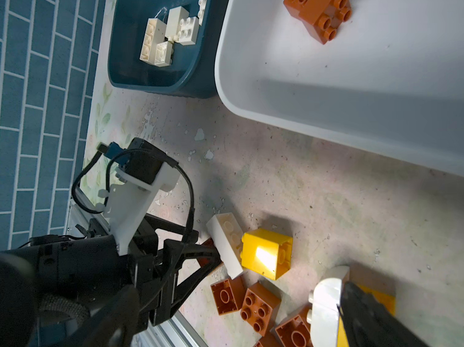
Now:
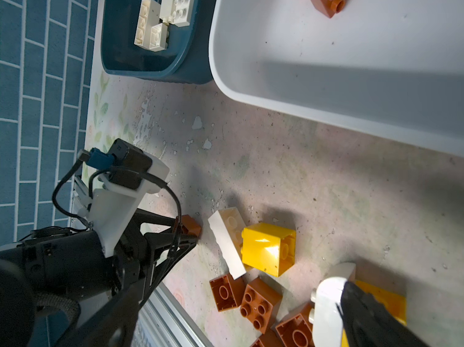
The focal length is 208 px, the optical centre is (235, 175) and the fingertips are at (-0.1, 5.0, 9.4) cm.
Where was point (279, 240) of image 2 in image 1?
[277, 245]
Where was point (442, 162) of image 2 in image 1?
[423, 174]
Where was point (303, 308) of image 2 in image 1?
[301, 310]
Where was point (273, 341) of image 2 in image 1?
[272, 344]
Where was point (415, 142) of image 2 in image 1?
[400, 157]
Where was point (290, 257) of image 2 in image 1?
[287, 263]
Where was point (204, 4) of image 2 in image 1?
[211, 27]
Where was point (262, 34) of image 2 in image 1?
[262, 55]
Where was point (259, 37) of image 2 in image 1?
[259, 58]
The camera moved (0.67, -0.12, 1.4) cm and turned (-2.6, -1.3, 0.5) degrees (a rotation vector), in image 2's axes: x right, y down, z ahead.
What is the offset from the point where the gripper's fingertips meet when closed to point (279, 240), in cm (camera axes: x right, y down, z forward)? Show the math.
Match in image 1: (277, 245)
Lens distortion: small
With the camera's turn undone = (277, 245) rotated by (2.6, 1.3, -0.5) degrees = (282, 235)
Disparity in y = 235 − 240 = -5 px, too small to triangulate
Depth ≈ 17.3 cm
Right of the camera ≈ 3.7 cm
Down from the camera ≈ 5.0 cm
Offset = (right, down, depth) − fingertips = (3.7, 5.0, 17.3) − (-0.1, 5.0, 9.4) = (3.8, 0.0, 7.9) cm
Between the fingers? no
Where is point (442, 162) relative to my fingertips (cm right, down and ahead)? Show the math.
Match in image 1: (423, 174)
Lens distortion: small
With the camera's turn undone = (423, 174) rotated by (2.6, 1.3, -0.5) degrees = (432, 163)
Disparity in x = 432 − 442 = -10 px
Pixels from centre = 432 − 235 = 197 px
Depth = (focal length × move right − pixels from centre × move ahead) / disparity = (208 × 0.67 − 197 × 1.4) / (-10) = (139.36 − 275.8) / (-10) = -136.44 / (-10) = 13.6 cm
Right of the camera = (x − centre x) × depth / focal length = (442 − 235) × 13.6 / 208 = 13.5 cm
Down from the camera = (y − centre y) × depth / focal length = (162 − 175) × 13.6 / 208 = -0.8 cm
Offset = (right, down, depth) − fingertips = (13.5, -0.8, 13.6) − (-0.1, 5.0, 9.4) = (13.6, -5.8, 4.2) cm
Between the fingers? no
